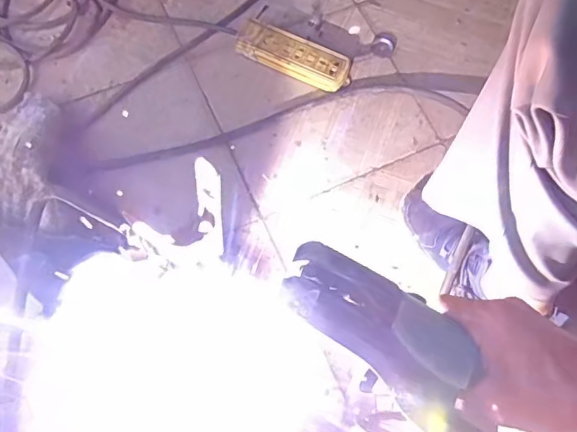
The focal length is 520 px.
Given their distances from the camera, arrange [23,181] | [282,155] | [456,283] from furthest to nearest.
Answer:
[282,155]
[23,181]
[456,283]

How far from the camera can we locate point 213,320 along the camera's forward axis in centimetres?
70.2

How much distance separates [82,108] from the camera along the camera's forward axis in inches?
31.52

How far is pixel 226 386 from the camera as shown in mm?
673

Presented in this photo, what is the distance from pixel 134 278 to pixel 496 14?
28.12 inches

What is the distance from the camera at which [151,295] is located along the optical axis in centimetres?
71.0

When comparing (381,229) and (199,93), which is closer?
(381,229)

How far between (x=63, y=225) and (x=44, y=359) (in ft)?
0.548

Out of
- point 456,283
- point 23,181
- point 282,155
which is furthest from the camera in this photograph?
point 282,155

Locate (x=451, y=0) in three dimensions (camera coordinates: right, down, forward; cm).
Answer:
(28.2, -37.1, 87.1)

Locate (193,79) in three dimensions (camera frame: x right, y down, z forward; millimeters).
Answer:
(-142, -210, 821)

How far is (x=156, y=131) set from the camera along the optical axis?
2.613 ft

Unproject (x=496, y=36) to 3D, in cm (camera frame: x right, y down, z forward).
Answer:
(35.0, -30.3, 84.4)

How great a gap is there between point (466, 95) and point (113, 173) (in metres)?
0.530

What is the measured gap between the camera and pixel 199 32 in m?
0.846

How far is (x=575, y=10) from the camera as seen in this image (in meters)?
0.281

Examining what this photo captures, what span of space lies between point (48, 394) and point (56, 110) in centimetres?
38.2

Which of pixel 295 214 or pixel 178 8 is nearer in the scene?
pixel 295 214

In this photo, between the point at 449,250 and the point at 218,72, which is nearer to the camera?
the point at 449,250

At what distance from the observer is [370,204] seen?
740mm

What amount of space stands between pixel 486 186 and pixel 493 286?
127 mm

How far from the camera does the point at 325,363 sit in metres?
0.675

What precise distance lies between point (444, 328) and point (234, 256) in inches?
16.82
